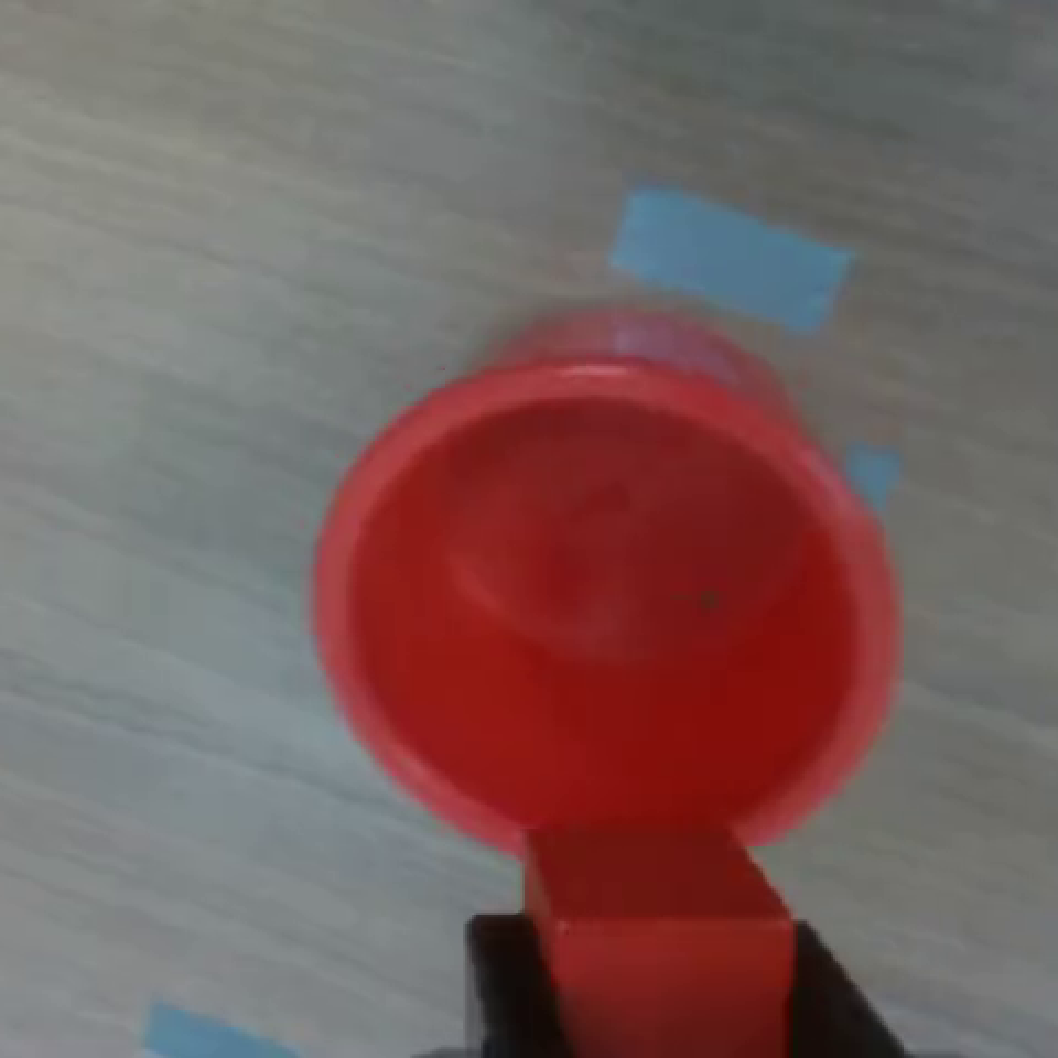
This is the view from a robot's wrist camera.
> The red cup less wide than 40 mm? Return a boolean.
false
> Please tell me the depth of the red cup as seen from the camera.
293 mm
